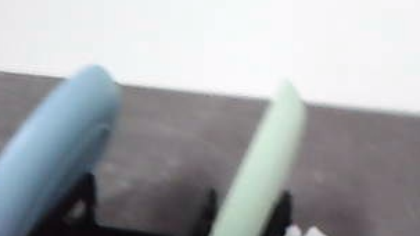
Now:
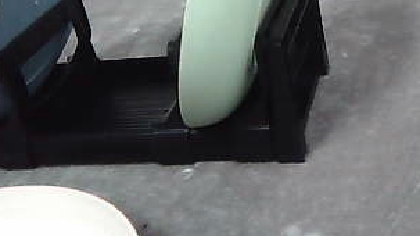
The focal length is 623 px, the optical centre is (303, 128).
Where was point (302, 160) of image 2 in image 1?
out of view
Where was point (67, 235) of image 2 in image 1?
out of view
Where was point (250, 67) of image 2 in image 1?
out of view
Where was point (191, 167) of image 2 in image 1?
out of view
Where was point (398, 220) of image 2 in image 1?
out of view
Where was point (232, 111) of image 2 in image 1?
out of view
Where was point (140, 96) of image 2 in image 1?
out of view
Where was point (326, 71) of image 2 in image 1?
out of view
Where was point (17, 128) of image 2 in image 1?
out of view
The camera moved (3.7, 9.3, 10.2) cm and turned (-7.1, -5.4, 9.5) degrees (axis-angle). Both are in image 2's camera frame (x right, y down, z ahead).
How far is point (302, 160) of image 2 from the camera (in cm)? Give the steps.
In image 1: out of view, so can't triangulate
Depth by eye ≈ 36.6 cm
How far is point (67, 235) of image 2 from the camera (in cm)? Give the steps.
In image 1: out of view, so can't triangulate
Depth by eye ≈ 32.2 cm
